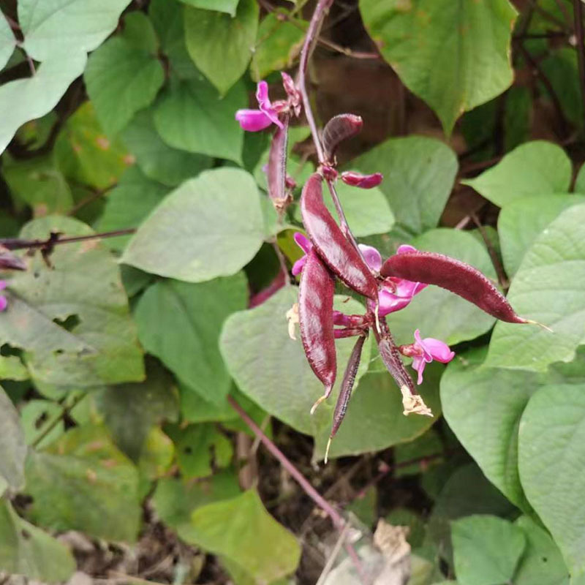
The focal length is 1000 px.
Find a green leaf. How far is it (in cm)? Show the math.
Position in the image: (282, 361)
Edges: (240, 311), (342, 427)
Size in pixels = √((342 - 240)² + (427 - 311)²) = 154 px
True size ≈ 9.3 cm
Depth = focal length · true size / size in pixels = 1000 · 9.3 / 154 = 60.4 cm
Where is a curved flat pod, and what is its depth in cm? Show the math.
Position in the image: (452, 281)
Edges: (392, 256), (534, 322)
Size in pixels = √((534 - 392)² + (322 - 256)²) = 157 px
True size ≈ 6.9 cm
Depth = focal length · true size / size in pixels = 1000 · 6.9 / 157 = 43.9 cm
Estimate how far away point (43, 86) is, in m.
0.56
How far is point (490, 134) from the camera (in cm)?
88.8
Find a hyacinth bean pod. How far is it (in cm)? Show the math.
Position in the image: (317, 321)
Edges: (313, 249), (325, 398)
Size in pixels = √((325 - 313)² + (398 - 249)²) = 149 px
True size ≈ 6.5 cm
Depth = focal length · true size / size in pixels = 1000 · 6.5 / 149 = 43.6 cm
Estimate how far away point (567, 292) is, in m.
0.57
